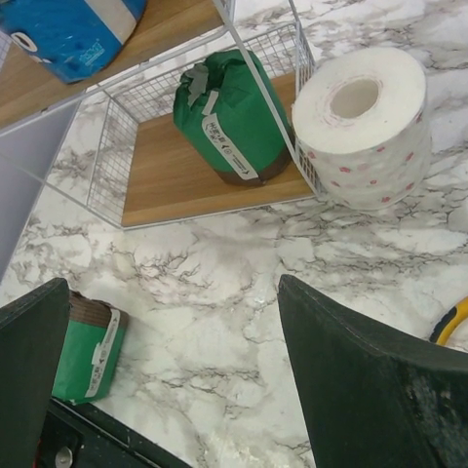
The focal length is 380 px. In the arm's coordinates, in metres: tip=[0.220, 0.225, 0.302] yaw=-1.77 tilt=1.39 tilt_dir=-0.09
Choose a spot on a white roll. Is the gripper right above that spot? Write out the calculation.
White roll: pixel (359, 119)
Spot straight below the gripper: (340, 373)
Error right in the image ~ 0.078 m
Error up in the image ~ 0.186 m
Image right, in the arm's axes = (cos(yaw), sin(yaw)) = (cos(-1.77), sin(-1.77)) = (-0.198, -0.980)
Image up, in the arm's axes = (-sin(yaw), cos(yaw)) = (0.980, -0.198)
Move = error right * image right + error up * image up = 0.078 * (-0.198, -0.980) + 0.186 * (0.980, -0.198) = (0.167, -0.113) m
New position = tip + move = (0.220, 0.225) + (0.167, -0.113) = (0.387, 0.112) m
Length of the move = sqrt(0.167**2 + (-0.113)**2) = 0.202 m
Lined up (within 0.02 m)? 0.202 >= 0.02, so no
